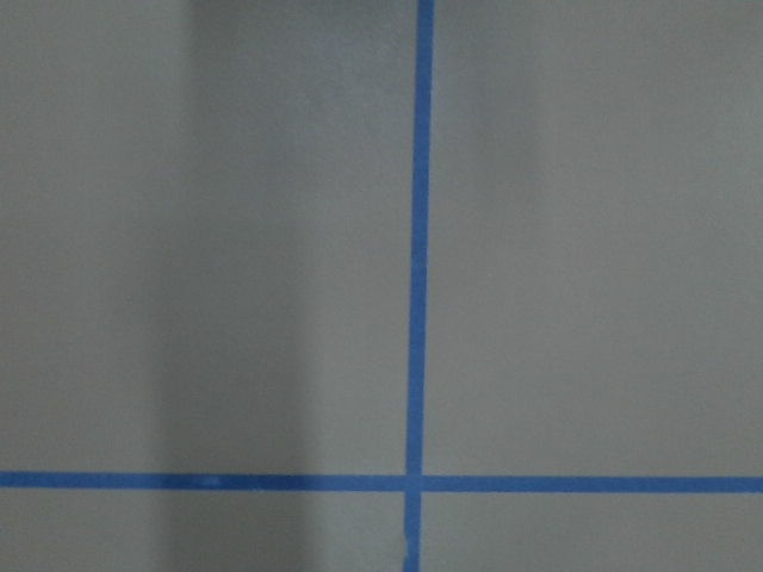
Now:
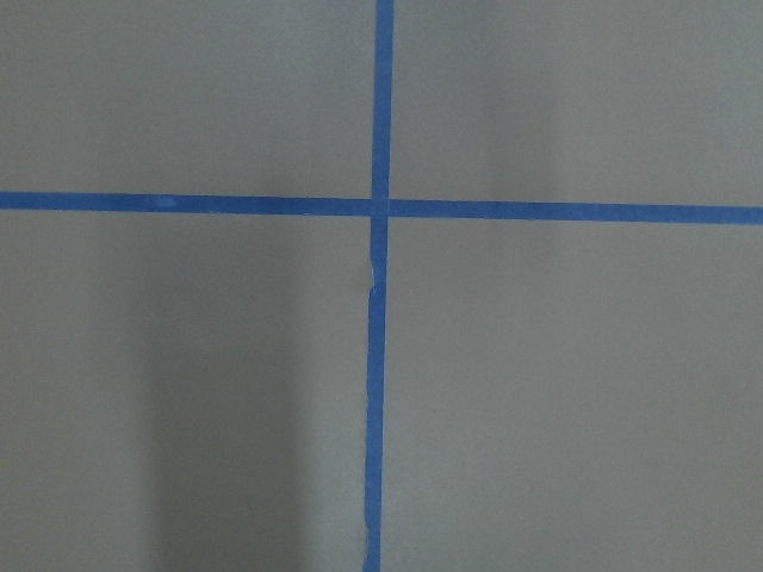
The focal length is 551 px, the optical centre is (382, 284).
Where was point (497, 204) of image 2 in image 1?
[524, 478]
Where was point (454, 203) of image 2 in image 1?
[484, 478]
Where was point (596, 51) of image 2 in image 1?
[614, 334]
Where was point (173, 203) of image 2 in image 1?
[218, 481]
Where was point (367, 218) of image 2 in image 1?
[402, 493]
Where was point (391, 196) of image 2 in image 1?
[424, 472]
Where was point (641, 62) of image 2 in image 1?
[657, 344]
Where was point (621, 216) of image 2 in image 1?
[642, 487]
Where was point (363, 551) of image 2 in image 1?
out of view
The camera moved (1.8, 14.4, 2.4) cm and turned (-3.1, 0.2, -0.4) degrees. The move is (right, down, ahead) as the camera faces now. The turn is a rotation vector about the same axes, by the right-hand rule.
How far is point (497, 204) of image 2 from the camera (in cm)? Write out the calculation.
In image 1: (524, 478)
Lens distortion: small
With the camera's turn undone = (524, 478) rotated by (3.1, -0.2, 0.4) degrees = (518, 446)
Parallax in y = 446 - 204 = 242 px
Pixels from centre = 446 - 284 = 162 px
Depth = (focal length * move down - pixels from centre * move ahead) / parallax = (551 * 14.4 - 162 * 2.4) / 242 = (7934.4 - 388.8) / 242 = 7545.6 / 242 = 31.2 cm
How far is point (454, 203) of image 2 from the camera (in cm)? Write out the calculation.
In image 1: (484, 478)
Lens distortion: small
With the camera's turn undone = (484, 478) rotated by (3.1, -0.2, 0.4) degrees = (479, 446)
Parallax in y = 446 - 203 = 243 px
Pixels from centre = 446 - 284 = 162 px
Depth = (focal length * move down - pixels from centre * move ahead) / parallax = (551 * 14.4 - 162 * 2.4) / 243 = (7934.4 - 388.8) / 243 = 7545.6 / 243 = 31.1 cm
